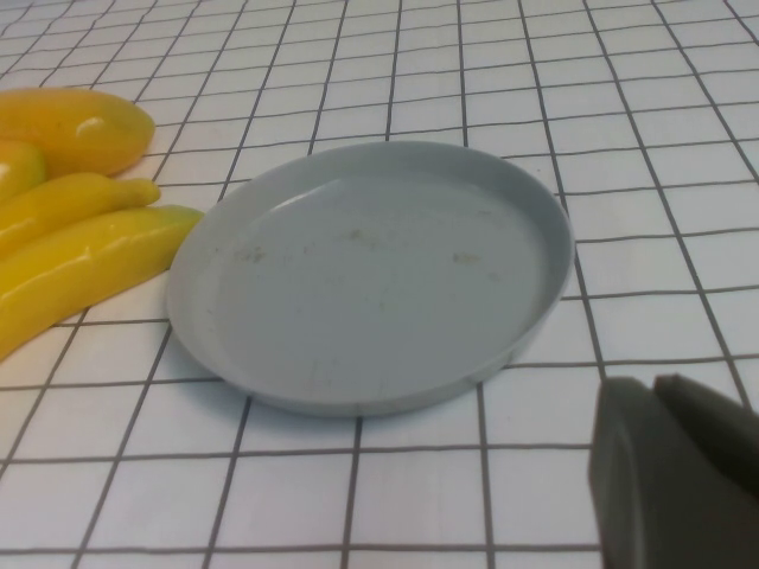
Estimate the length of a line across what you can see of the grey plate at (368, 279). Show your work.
Actual size ≈ 18.3 cm
Edges: (168, 310), (573, 248)
Size in the image = √((573 − 168)² + (310 − 248)²) = 410 px
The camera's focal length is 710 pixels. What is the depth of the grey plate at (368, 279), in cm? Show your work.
Depth = focal length × actual size / size in the image = 710 × 18.3 / 410 = 31.7 cm
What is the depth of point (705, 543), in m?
0.072
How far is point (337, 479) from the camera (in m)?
0.263
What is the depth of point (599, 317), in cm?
30.7
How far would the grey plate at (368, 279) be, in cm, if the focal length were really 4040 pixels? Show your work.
Depth = focal length × actual size / size in the image = 4040 × 18.3 / 410 = 180.3 cm
